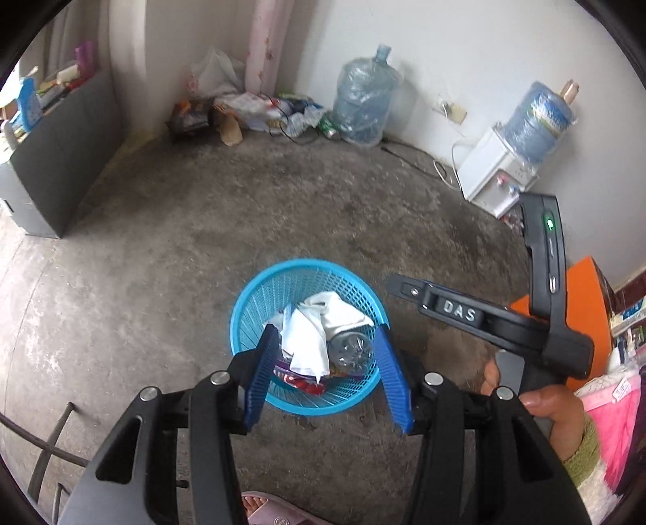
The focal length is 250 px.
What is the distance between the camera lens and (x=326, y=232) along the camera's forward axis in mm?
647

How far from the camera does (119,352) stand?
0.388 meters

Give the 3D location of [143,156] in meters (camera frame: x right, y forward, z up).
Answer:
(-0.643, 0.650, 0.415)

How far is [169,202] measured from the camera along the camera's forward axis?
58.5 cm

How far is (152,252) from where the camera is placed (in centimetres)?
50.6

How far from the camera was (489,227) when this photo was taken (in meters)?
0.911

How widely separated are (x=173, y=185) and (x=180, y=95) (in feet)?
1.846

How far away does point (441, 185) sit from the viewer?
3.054 feet

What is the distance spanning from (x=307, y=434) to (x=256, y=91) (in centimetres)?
130.7

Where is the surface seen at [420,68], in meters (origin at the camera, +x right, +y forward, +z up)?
(0.440, 0.775, 0.922)

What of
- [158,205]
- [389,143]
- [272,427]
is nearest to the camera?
[272,427]

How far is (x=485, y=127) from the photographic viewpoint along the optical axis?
2.977ft

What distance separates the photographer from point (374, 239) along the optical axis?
2.216 feet

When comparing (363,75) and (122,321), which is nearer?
(122,321)

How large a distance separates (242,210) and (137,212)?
32.2 cm

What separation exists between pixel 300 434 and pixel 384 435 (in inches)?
7.33
